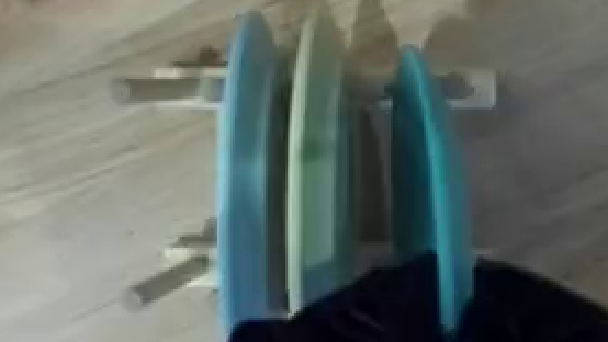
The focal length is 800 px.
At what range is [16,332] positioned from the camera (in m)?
0.35

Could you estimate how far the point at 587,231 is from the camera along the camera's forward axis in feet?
0.98

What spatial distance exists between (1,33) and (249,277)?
18.3 centimetres

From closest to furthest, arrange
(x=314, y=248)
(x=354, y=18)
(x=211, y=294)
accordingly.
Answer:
(x=314, y=248) → (x=354, y=18) → (x=211, y=294)

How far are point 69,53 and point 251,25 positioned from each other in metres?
0.13

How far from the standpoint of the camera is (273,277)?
21.7 centimetres

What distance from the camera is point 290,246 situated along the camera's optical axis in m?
0.21

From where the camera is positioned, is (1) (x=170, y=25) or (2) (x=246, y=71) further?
(1) (x=170, y=25)

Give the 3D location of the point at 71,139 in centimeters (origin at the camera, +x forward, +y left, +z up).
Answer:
(34.1, 9.0, 1.2)

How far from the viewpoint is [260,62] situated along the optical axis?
22.7 centimetres

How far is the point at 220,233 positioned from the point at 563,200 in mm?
146

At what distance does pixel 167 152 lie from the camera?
333 millimetres

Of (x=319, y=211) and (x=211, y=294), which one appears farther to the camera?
(x=211, y=294)

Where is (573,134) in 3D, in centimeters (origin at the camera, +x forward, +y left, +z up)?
(29.6, -10.3, 1.4)

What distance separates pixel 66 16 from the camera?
13.23 inches

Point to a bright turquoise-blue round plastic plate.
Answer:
(420, 163)

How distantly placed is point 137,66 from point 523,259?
169mm

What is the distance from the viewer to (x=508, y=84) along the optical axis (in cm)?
30.0
